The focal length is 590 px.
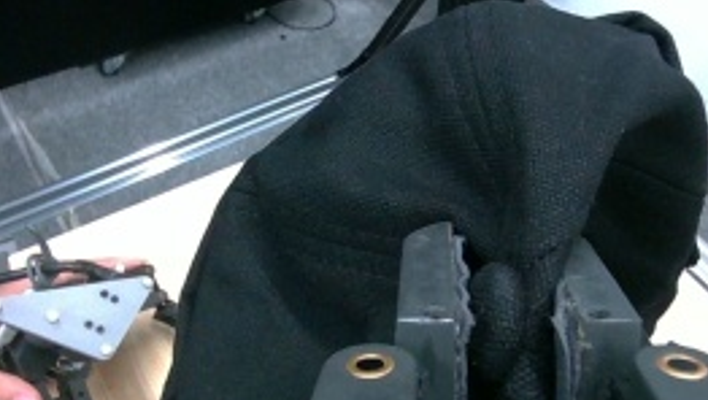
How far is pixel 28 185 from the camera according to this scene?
1454mm

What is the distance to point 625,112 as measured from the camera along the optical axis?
10.5 cm

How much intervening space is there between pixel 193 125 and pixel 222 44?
0.334 m

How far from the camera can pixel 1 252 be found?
0.577 m

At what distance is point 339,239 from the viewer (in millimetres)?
137

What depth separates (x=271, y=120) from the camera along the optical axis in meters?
1.568

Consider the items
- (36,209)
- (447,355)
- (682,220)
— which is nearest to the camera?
(447,355)

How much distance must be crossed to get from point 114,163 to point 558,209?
1520mm

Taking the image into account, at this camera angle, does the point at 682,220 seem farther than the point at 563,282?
Yes

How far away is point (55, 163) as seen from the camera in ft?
4.899

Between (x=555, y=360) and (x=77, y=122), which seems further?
(x=77, y=122)

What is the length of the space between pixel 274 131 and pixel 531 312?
148.9 cm

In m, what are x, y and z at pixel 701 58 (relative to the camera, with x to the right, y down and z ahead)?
(0.867, -0.359, 1.378)

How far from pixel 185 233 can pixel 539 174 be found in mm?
515

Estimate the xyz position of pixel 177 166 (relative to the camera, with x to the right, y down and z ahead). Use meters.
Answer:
(-0.413, -0.078, 1.482)

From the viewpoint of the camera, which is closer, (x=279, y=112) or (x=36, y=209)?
(x=36, y=209)

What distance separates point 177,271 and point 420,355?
1.631 feet

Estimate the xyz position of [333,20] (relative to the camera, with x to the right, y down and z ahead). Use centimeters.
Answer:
(-5.3, -55.0, 186.4)

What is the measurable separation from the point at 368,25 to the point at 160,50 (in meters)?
0.600

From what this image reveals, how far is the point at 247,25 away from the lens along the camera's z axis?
1840mm

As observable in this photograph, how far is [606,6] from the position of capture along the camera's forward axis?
62.15 inches

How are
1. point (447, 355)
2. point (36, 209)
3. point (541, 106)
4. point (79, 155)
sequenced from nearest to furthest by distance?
point (447, 355)
point (541, 106)
point (36, 209)
point (79, 155)

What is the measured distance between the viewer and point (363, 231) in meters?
0.129
